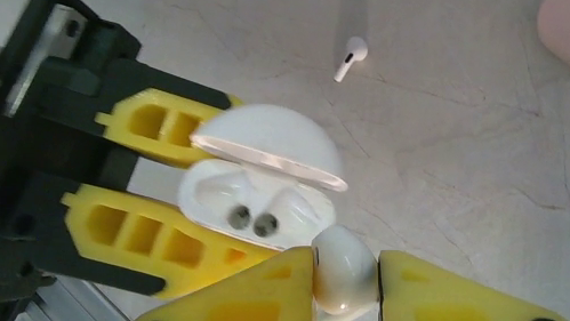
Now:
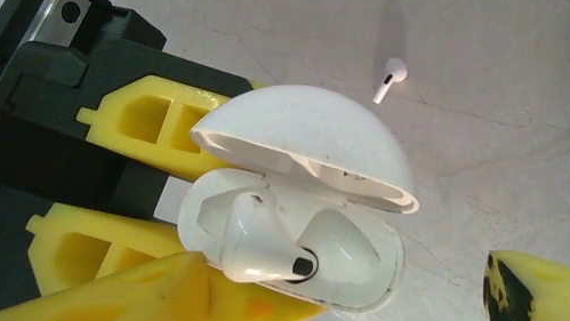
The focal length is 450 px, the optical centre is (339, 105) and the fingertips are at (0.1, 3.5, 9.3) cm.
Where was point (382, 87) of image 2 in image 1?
[343, 66]
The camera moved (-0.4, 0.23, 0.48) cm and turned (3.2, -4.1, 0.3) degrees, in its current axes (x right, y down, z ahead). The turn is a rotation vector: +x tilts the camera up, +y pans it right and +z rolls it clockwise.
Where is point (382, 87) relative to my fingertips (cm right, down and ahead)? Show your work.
Match in image 1: (343, 66)
Lens distortion: small
With the camera's turn undone = (343, 66) rotated by (-3.2, 4.1, -0.3) degrees = (375, 91)
Shift in x = 375 - 382 = -7 px, too small to triangulate
Depth by eye ≈ 29.4 cm
Right of the camera = (x - centre x) * depth / focal length = (382 - 339) * 29.4 / 450 = 2.8 cm
Down from the camera = (y - centre y) * depth / focal length = (87 - 105) * 29.4 / 450 = -1.2 cm
Offset = (right, down, depth) - fingertips = (2.8, -1.2, 29.4) - (0.1, 3.5, 9.3) = (2.7, -4.7, 20.1) cm
Is that point where the fingertips would close? no
